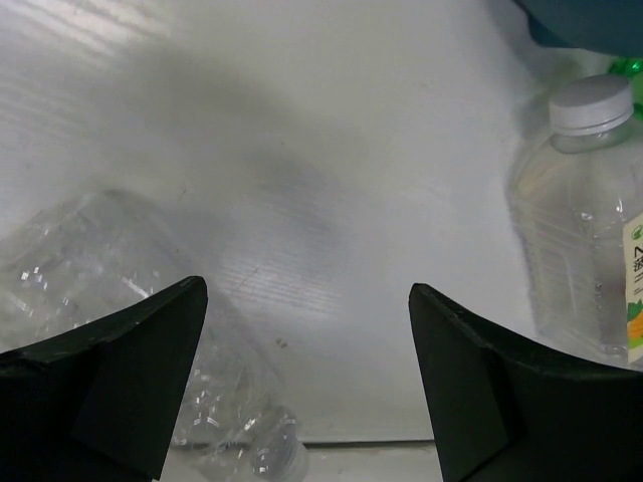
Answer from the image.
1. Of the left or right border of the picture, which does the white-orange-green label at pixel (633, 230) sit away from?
Left
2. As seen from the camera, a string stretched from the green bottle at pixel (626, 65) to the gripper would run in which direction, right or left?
Left
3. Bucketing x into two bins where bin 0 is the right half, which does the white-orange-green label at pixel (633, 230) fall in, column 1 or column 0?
Column 0
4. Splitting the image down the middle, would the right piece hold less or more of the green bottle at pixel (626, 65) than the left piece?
More
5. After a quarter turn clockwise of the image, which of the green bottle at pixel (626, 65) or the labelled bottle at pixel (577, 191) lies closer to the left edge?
The labelled bottle
